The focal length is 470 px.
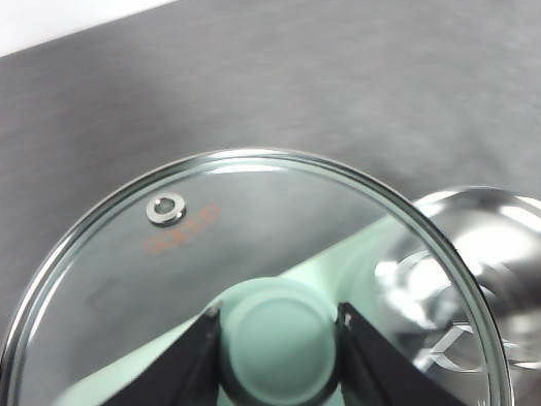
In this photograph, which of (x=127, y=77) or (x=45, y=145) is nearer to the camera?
(x=45, y=145)

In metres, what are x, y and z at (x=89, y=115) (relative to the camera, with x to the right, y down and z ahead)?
(-0.168, -0.081, 0.440)

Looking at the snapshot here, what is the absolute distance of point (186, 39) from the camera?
19.15 inches

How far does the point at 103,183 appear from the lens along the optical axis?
0.41m

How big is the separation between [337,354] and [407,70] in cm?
45.8

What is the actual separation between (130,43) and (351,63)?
0.749 feet

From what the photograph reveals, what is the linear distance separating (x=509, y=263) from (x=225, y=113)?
0.925 feet

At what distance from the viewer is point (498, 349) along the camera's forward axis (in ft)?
0.50

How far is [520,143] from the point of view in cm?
49.0

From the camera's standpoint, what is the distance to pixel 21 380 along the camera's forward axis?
14.1 cm

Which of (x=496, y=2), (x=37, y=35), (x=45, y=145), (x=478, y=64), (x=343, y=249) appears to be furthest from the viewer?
(x=496, y=2)

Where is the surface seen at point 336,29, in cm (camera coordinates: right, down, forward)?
(7.2, -19.0, 51.7)

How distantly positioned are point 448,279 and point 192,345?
4.06 inches

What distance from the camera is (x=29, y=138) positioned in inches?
16.73

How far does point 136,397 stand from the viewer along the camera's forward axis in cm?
8.0

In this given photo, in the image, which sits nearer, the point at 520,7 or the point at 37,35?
the point at 37,35

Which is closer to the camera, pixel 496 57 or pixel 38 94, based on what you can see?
pixel 38 94

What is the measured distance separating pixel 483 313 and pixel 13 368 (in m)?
0.15

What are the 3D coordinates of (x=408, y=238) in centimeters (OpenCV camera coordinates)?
(5.0, 1.3, 16.9)

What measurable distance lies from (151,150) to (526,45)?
442mm

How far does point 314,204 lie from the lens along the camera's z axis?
17.6 centimetres

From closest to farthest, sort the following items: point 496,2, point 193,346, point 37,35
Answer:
point 193,346 → point 37,35 → point 496,2

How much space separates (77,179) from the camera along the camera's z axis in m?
0.41
